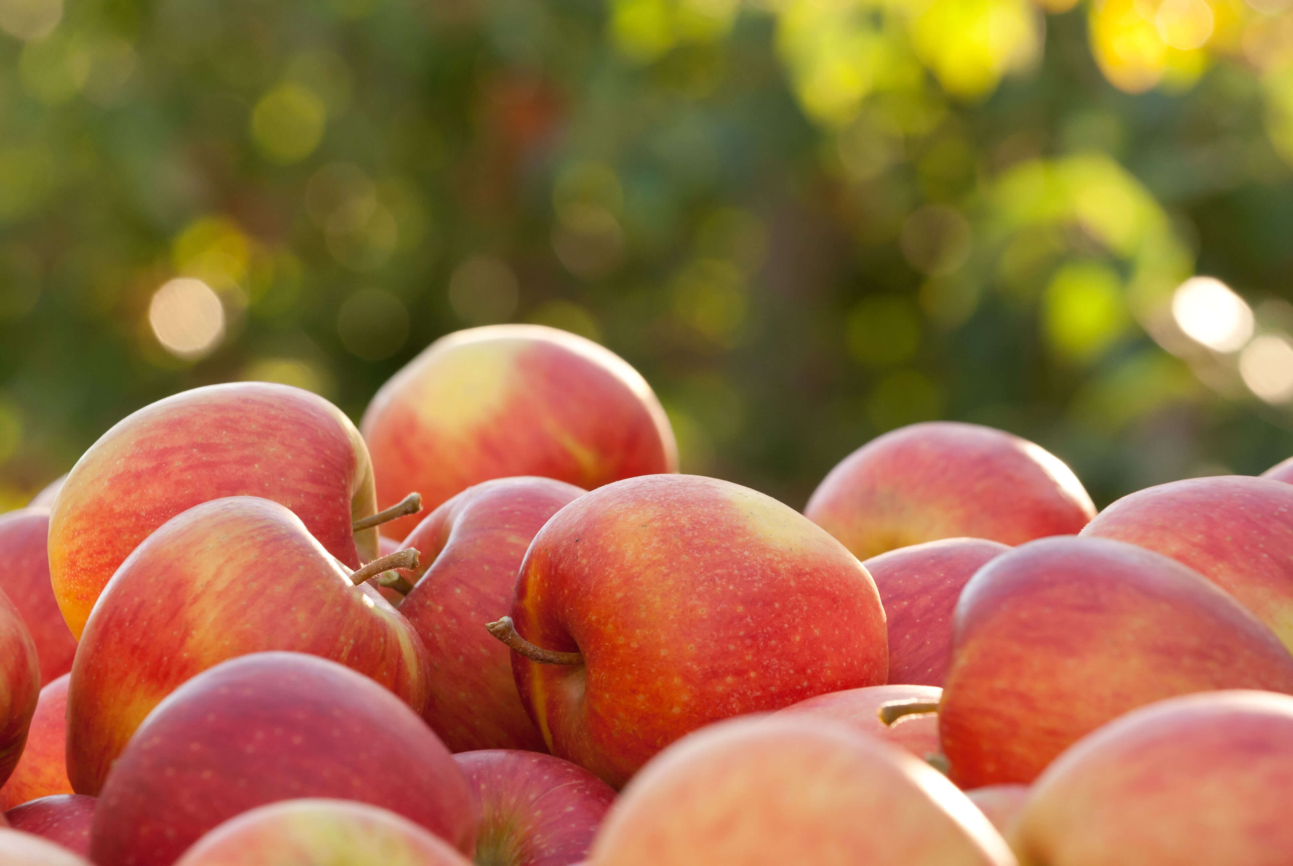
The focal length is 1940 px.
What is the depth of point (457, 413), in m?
0.594
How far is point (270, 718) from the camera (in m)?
0.338
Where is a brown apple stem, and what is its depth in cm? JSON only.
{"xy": [529, 647], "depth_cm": 41.6}
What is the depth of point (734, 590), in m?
0.404
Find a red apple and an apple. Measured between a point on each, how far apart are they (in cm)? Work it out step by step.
Red apple: at (791, 803), depth ≈ 29.1 cm
Apple: at (680, 615), depth ≈ 40.2 cm
Difference across the image ≈ 2.3 cm
Depth difference = 40.2 − 29.1 = 11.1 cm
Distance = √(difference across the image² + depth difference²) = √(2.3² + 11.1²) = 11.3 cm
